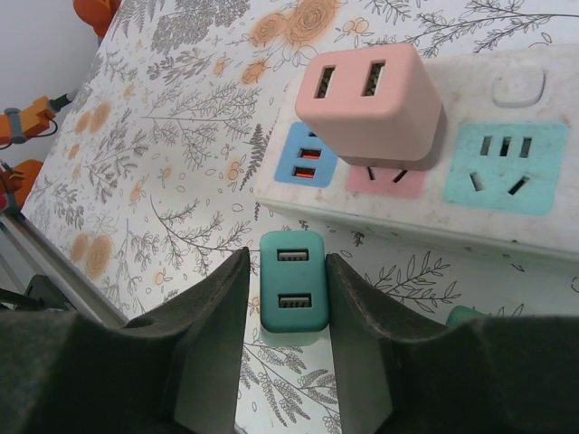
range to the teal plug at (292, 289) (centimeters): 13.3
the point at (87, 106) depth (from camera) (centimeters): 44.2
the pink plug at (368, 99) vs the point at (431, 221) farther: point at (431, 221)
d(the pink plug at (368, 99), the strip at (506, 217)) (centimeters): 6.2
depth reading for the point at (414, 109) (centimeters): 11.1
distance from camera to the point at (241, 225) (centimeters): 22.9
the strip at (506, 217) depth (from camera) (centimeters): 11.9
